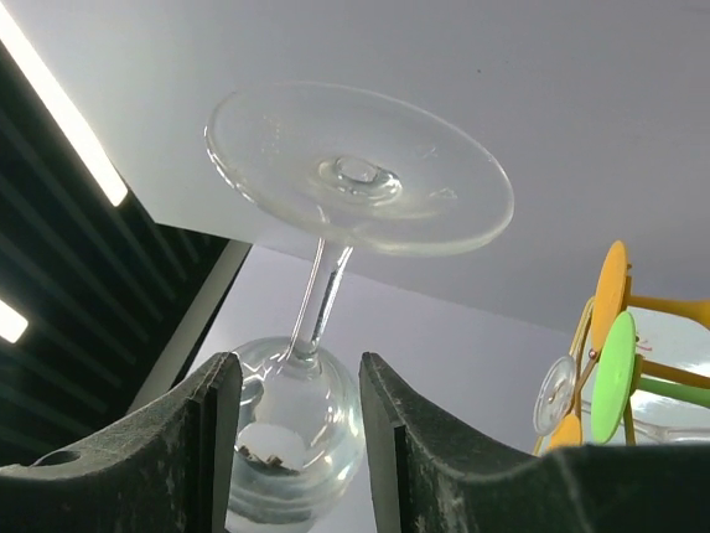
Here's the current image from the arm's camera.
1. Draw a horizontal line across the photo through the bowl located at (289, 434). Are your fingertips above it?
Yes
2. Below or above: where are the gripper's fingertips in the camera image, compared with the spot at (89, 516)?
Above
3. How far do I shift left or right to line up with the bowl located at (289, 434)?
Left 0.4 centimetres
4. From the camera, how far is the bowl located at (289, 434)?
16.7 centimetres
